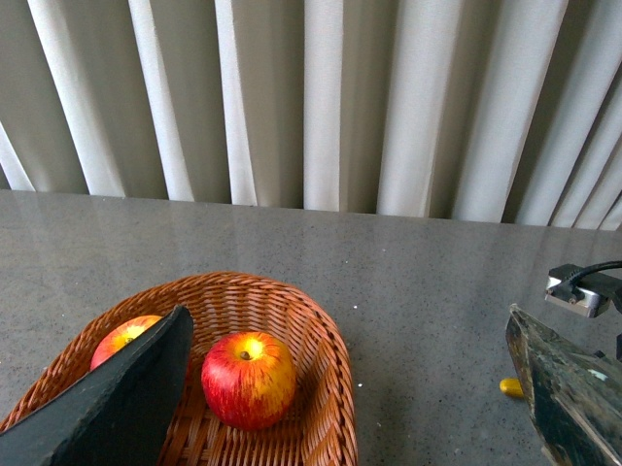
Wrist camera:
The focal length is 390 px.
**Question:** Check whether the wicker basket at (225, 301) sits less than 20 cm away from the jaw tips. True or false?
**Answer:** False.

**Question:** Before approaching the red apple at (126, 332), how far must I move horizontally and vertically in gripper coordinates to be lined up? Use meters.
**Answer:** Left: 0.164 m; down: 0.163 m.

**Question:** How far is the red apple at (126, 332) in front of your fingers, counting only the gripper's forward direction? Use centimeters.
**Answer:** 16.6 cm.

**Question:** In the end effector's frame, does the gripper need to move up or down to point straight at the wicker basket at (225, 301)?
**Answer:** Down.

